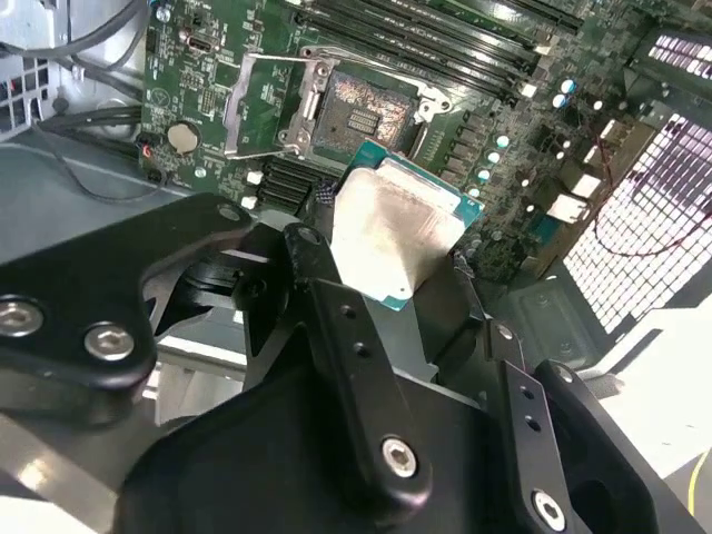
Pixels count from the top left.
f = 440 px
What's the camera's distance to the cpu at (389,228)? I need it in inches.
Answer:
Roughly 5.7 inches.
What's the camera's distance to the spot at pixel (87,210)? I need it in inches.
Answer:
Roughly 10.9 inches.
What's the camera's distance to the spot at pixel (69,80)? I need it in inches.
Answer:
Roughly 11.8 inches.
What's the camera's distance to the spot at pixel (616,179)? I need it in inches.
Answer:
Roughly 11.0 inches.
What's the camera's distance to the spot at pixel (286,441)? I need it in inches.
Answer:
Roughly 2.5 inches.
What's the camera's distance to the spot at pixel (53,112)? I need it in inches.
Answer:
Roughly 12.0 inches.
